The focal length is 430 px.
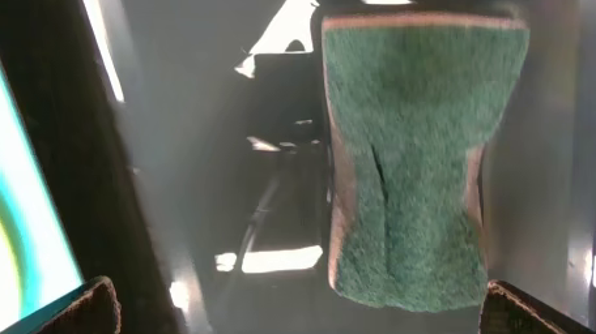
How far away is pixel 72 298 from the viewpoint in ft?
0.27

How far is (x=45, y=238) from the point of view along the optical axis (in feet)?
0.61

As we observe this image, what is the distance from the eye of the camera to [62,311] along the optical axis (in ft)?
0.25

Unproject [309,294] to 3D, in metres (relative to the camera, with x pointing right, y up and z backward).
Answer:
(0.005, -0.053, -0.179)

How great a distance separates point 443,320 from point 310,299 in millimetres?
55

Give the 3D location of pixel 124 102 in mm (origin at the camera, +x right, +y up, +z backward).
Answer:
(-63, 24, -153)

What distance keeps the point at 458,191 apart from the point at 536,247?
5.5 cm

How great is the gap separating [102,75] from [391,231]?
113mm

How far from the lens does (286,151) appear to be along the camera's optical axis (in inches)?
6.06

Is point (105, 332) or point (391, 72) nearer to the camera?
point (105, 332)

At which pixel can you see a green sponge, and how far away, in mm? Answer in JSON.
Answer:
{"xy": [412, 162], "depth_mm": 122}

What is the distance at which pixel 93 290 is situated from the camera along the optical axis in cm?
8.6

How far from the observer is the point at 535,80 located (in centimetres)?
13.3

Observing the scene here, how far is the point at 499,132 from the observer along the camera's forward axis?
0.462 ft

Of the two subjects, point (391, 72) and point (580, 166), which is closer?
point (391, 72)

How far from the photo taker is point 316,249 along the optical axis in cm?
16.9

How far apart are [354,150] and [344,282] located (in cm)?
4.5
